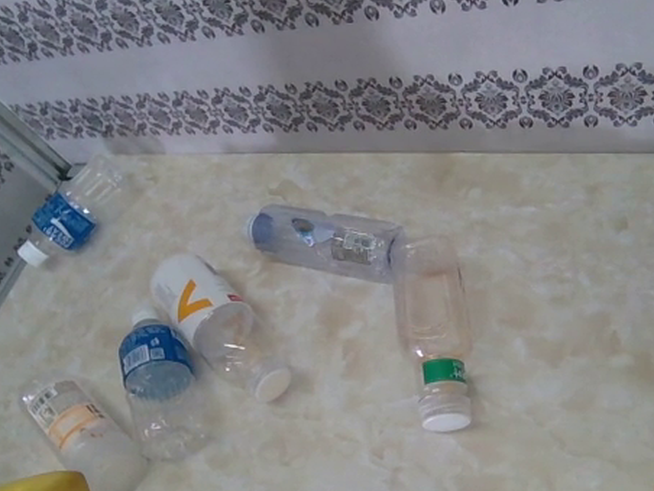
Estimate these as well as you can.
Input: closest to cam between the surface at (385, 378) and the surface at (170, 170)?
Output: The surface at (385, 378).
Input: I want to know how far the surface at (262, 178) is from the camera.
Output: About 710 millimeters.
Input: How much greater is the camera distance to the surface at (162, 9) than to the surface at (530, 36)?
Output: About 116 millimeters.
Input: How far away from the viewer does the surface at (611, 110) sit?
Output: About 501 millimeters.
